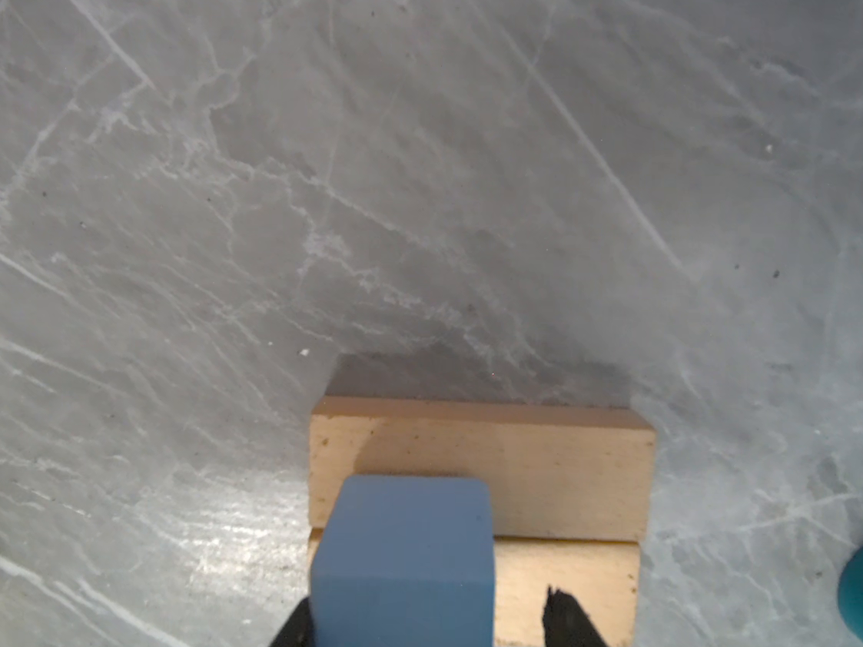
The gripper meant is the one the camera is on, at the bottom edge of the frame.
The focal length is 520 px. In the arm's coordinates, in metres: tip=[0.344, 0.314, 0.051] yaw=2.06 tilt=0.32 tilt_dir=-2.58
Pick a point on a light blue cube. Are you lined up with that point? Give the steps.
Light blue cube: pixel (403, 598)
Spot straight below the gripper: (432, 622)
Gap right in the image ≈ -0.005 m
Gap up in the image ≈ 0.013 m
Image right, in the arm's axes = (cos(yaw), sin(yaw)) = (cos(2.06), sin(2.06)) = (-0.470, 0.883)
Image up, in the arm's axes = (-sin(yaw), cos(yaw)) = (-0.883, -0.470)
Move = gap right × image right + gap up × image up = -0.005 × (-0.470, 0.883) + 0.013 × (-0.883, -0.470) = (-0.009, -0.011) m
Goal = tip + move = (0.344, 0.314) + (-0.009, -0.011) = (0.335, 0.303) m
Distance to move = √((-0.009)² + (-0.011)²) = 0.014 m
Lined up (within 0.02 m)? 0.014 < 0.02, so yes
